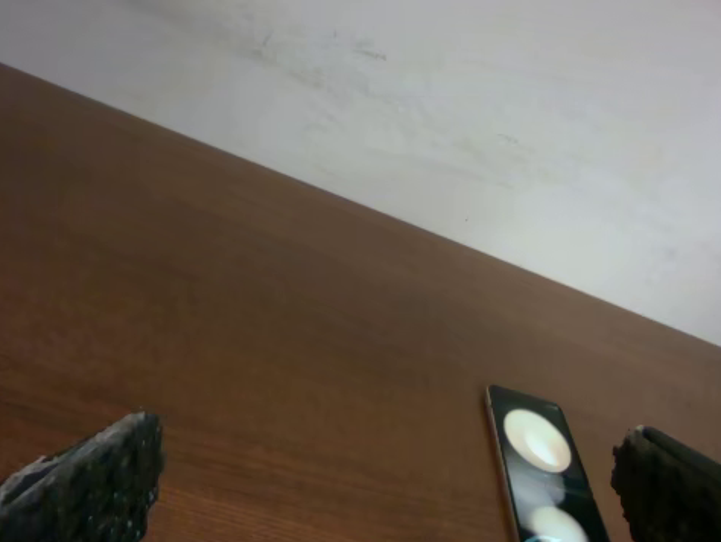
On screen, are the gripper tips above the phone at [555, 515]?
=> Yes.
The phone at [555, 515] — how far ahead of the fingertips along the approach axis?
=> Still 151 mm.
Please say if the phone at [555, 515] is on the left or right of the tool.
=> Right.
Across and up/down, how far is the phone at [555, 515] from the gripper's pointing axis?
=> Go 104 mm to the right and 212 mm down.
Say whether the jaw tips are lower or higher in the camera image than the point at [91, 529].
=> In the camera image, the jaw tips appear higher than the point at [91, 529].
